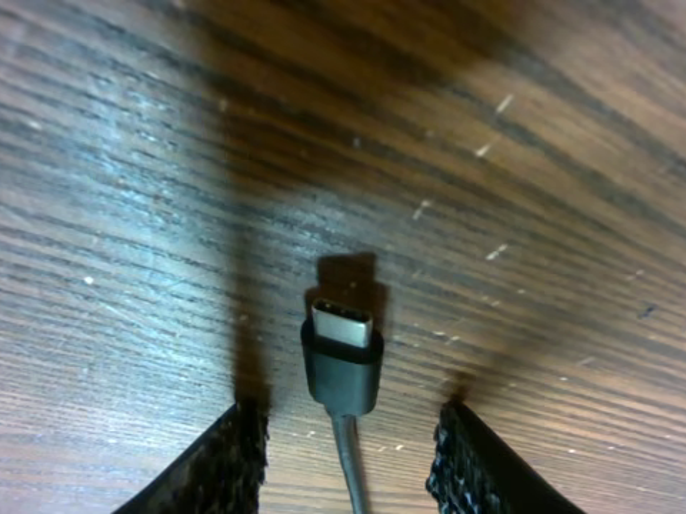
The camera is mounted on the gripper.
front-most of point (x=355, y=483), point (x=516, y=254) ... Point (x=516, y=254)
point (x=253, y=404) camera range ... 3.5 inches
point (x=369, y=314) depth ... 2.6 inches
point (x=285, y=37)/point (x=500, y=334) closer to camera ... Point (x=285, y=37)
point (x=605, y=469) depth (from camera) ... 4.8 inches
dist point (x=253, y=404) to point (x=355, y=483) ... 2.0 inches
